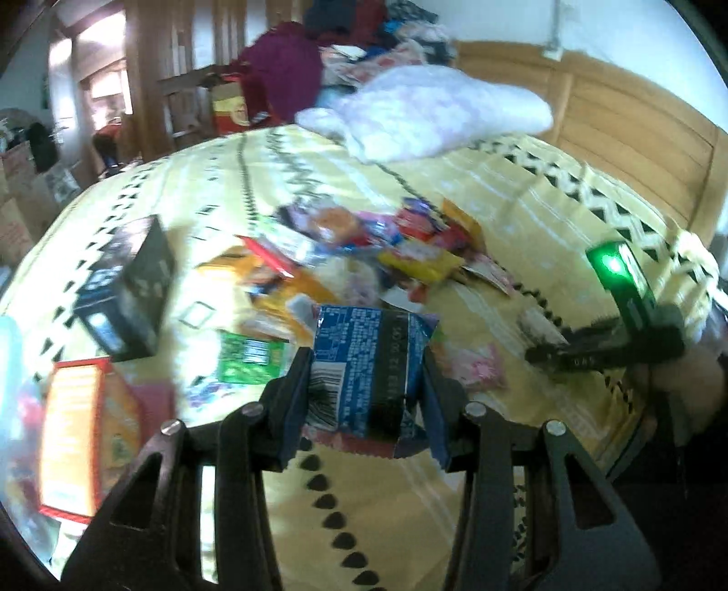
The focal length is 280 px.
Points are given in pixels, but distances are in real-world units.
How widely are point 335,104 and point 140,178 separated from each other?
74.6 cm

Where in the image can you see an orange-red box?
[82, 437]

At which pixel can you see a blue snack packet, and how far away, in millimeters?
[366,368], 97 millimeters

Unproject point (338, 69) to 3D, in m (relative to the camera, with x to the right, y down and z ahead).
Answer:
(-0.110, -1.184, 1.158)

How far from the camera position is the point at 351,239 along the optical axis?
1.112ft

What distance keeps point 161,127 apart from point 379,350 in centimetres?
211.9

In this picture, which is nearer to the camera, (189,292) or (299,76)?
(189,292)

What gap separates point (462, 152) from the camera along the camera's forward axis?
689 millimetres

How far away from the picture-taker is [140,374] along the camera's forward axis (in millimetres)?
229

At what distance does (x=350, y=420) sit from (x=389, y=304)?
201 millimetres

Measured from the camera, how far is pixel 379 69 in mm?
1015

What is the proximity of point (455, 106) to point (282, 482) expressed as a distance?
892 millimetres

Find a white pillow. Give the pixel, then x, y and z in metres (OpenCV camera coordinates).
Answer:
[423, 118], at (0.180, -0.475, 0.660)

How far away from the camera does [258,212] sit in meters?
0.480

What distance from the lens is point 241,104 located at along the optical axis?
1.199m

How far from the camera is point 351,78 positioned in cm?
108.5

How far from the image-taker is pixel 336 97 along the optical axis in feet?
4.338

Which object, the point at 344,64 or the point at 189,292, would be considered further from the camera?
the point at 344,64

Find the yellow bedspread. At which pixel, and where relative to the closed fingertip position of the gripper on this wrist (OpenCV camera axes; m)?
(346,496), offset (-0.009, 0.124, 0.040)

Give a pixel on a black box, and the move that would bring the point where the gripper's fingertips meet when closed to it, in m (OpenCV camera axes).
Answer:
(125, 291), offset (-0.242, -0.032, 0.084)

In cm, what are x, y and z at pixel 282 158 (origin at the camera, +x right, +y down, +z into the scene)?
(-22.0, -37.3, 71.5)

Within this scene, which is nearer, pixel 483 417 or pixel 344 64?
pixel 483 417
